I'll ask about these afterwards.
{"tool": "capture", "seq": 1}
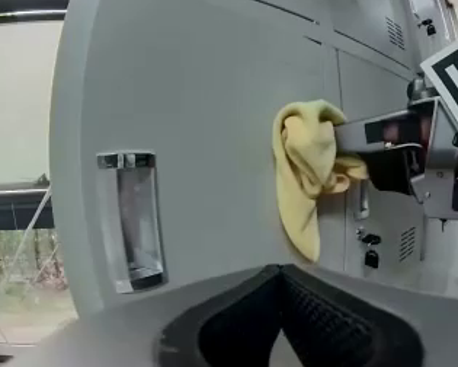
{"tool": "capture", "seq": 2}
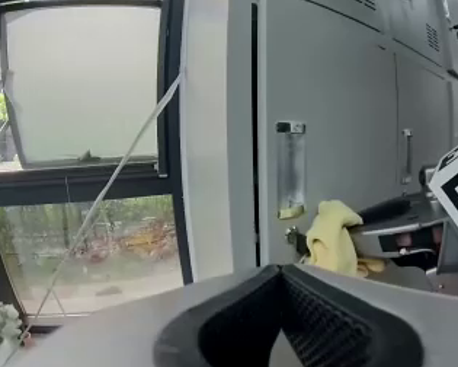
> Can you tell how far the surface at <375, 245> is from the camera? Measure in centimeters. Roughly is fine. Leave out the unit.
18
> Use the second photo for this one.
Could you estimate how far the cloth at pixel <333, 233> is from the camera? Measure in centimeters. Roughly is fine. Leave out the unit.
20
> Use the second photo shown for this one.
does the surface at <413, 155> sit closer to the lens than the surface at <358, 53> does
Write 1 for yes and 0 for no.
0
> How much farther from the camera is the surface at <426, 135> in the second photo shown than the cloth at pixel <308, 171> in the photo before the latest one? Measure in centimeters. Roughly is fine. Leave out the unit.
16
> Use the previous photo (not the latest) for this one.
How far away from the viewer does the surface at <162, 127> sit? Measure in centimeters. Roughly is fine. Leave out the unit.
18
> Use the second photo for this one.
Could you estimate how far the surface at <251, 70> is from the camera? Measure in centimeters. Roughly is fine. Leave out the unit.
22
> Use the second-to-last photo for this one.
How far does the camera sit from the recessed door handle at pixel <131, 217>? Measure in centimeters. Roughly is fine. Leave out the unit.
17
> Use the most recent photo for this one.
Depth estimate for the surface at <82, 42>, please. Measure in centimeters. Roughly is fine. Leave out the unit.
82
